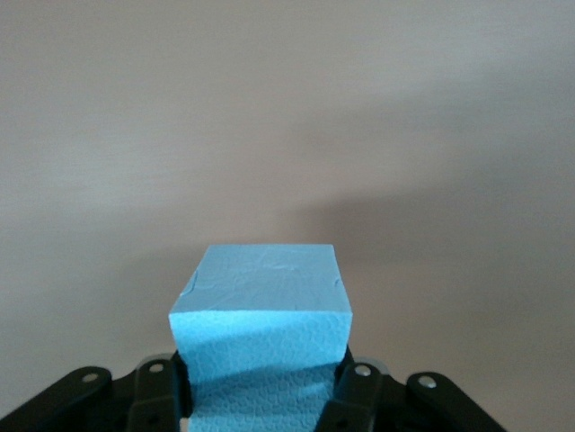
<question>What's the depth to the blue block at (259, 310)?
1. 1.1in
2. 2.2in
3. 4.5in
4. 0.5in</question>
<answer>3. 4.5in</answer>
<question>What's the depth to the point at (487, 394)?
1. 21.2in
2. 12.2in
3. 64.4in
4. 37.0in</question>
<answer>2. 12.2in</answer>
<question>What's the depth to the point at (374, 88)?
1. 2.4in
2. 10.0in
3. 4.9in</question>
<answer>2. 10.0in</answer>
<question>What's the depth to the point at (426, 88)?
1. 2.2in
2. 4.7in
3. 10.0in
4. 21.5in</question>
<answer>3. 10.0in</answer>
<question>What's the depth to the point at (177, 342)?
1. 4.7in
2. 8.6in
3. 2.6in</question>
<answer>1. 4.7in</answer>
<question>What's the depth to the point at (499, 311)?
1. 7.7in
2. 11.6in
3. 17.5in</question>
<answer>2. 11.6in</answer>
